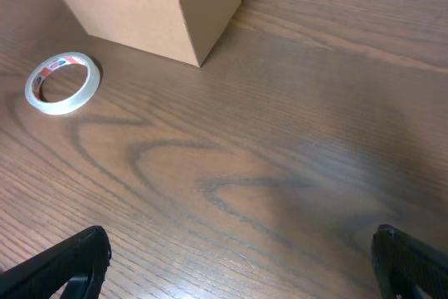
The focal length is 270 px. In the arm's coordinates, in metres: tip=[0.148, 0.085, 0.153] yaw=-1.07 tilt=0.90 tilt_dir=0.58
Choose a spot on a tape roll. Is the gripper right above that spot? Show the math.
Tape roll: pixel (56, 108)
Going straight down, the gripper lands at: (256, 269)
Error right in the image ≈ -0.243 m
Error up in the image ≈ 0.180 m
Image right, in the arm's axes = (cos(yaw), sin(yaw)) = (cos(-1.07), sin(-1.07)) = (0.480, -0.877)
Image up, in the arm's axes = (-sin(yaw), cos(yaw)) = (0.877, 0.480)
Move = error right × image right + error up × image up = -0.243 × (0.480, -0.877) + 0.180 × (0.877, 0.480) = (0.041, 0.300) m
New position = tip + move = (0.148, 0.085) + (0.041, 0.300) = (0.189, 0.385) m
Length of the move = √(0.041² + 0.300²) = 0.303 m
Lined up (within 0.02 m)? 0.303 ≥ 0.02, so no
